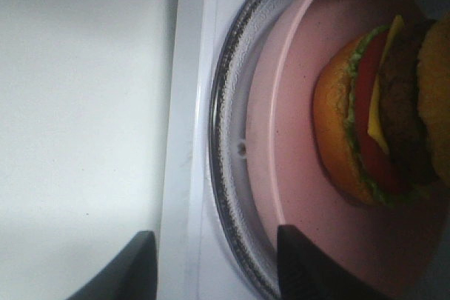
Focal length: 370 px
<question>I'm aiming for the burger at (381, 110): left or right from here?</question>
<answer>I'd say right.</answer>
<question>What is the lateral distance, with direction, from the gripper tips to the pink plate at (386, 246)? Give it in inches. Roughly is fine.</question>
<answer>Estimate: 5 inches right.</answer>
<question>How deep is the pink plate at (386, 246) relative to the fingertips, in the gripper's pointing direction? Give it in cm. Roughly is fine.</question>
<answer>11 centimetres in the pointing direction.</answer>
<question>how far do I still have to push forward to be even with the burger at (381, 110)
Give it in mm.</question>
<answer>Looks like 88 millimetres.</answer>
